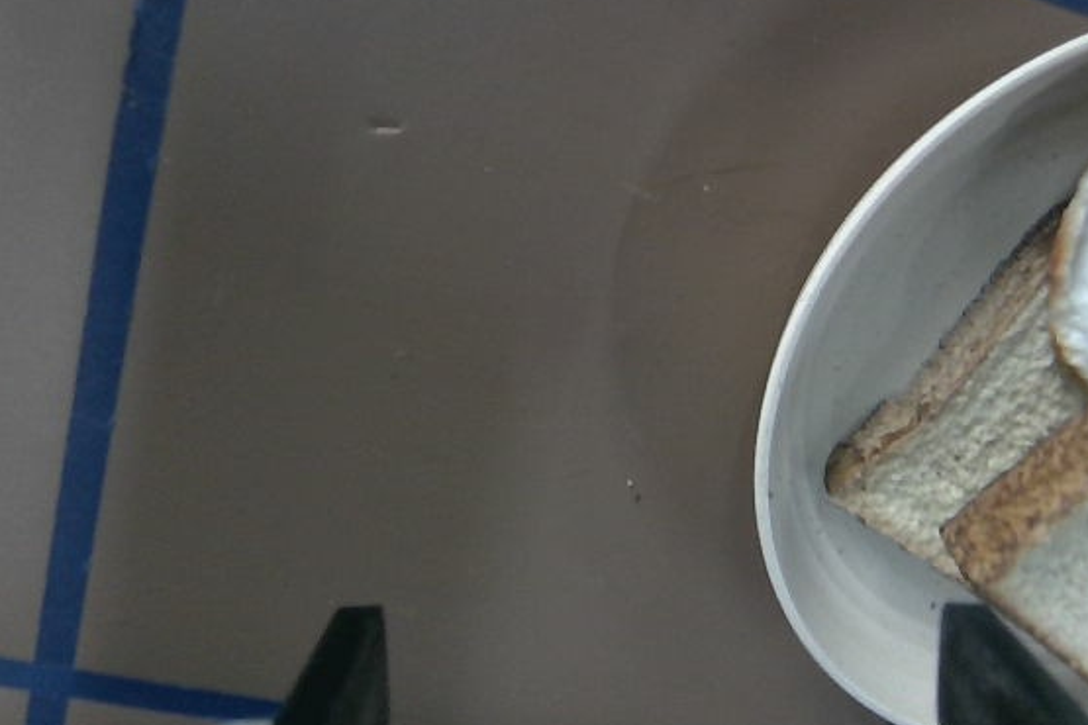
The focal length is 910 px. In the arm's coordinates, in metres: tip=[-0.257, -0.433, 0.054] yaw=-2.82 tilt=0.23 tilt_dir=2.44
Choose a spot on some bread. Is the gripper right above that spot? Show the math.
Bread: at (1081, 543)
Spot straight below the gripper: (596, 435)
Error right in the image ≈ 0.106 m
Error up in the image ≈ -0.015 m
Image right, in the arm's axes = (cos(yaw), sin(yaw)) = (cos(-2.82), sin(-2.82)) = (-0.949, -0.316)
Image up, in the arm's axes = (-sin(yaw), cos(yaw)) = (0.316, -0.949)
Move = error right × image right + error up × image up = 0.106 × (-0.949, -0.316) + (-0.015) × (0.316, -0.949) = (-0.105, -0.019) m
Goal = tip + move = (-0.257, -0.433) + (-0.105, -0.019) = (-0.362, -0.452) m
Length of the move = √((-0.105)² + (-0.019)²) = 0.107 m
Lined up (within 0.02 m)? 0.107 ≥ 0.02, so no
